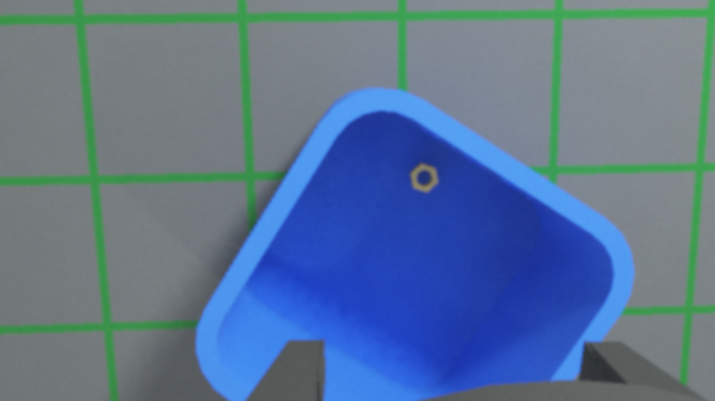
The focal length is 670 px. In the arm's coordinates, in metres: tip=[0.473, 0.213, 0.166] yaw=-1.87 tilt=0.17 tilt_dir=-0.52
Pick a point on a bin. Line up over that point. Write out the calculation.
Bin: pixel (412, 267)
Spot straight below the gripper: (398, 233)
Offset right in the image ≈ 0.005 m
Offset up in the image ≈ -0.014 m
Image right, in the arm's axes = (cos(yaw), sin(yaw)) = (cos(-1.87), sin(-1.87)) = (-0.295, -0.956)
Image up, in the arm's axes = (-sin(yaw), cos(yaw)) = (0.956, -0.295)
Move = offset right × image right + offset up × image up = 0.005 × (-0.295, -0.956) + (-0.014) × (0.956, -0.295) = (-0.015, -0.001) m
Target = tip + move = (0.473, 0.213) + (-0.015, -0.001) = (0.458, 0.212) m
Length of the move = √((-0.015)² + (-0.001)²) = 0.015 m
Lined up to begin with (within 0.02 m)? 0.015 < 0.02, so yes
